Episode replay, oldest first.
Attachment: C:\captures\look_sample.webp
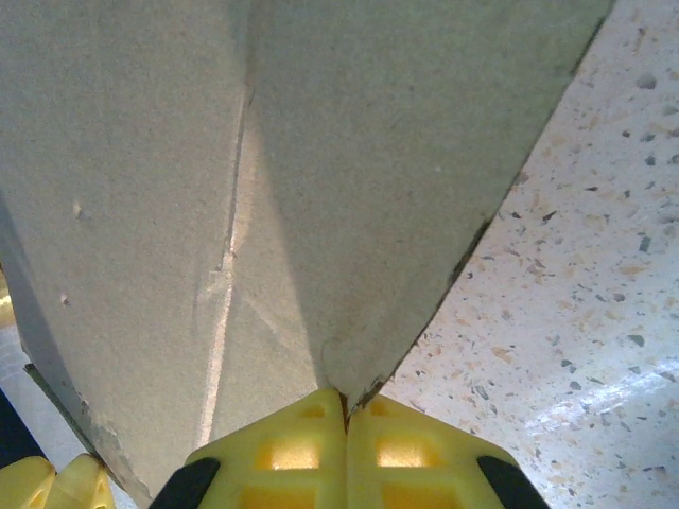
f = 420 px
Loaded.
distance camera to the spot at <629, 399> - 10.4 centimeters.
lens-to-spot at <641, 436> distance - 10.5 centimeters.
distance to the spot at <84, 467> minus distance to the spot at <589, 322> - 11.8 centimeters.
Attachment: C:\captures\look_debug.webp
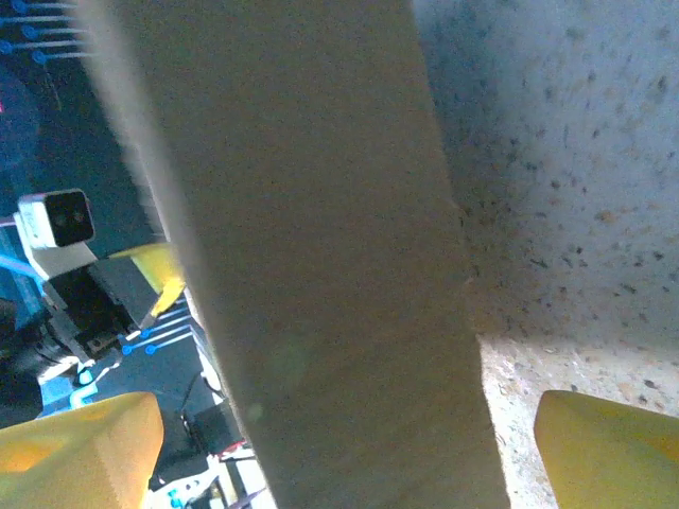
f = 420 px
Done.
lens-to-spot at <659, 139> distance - 8.2 centimeters.
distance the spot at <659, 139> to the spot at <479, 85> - 4.6 centimeters.
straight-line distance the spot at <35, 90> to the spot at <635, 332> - 85.5 centimeters.
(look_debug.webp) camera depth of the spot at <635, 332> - 9.8 centimeters.
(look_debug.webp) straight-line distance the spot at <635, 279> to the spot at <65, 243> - 36.0 centimeters.
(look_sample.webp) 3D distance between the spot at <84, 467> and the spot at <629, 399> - 25.3 centimeters.
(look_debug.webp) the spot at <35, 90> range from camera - 66.8 centimeters.
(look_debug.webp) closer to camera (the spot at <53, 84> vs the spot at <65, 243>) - The spot at <65, 243>.
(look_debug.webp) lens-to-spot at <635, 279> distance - 9.4 centimeters.
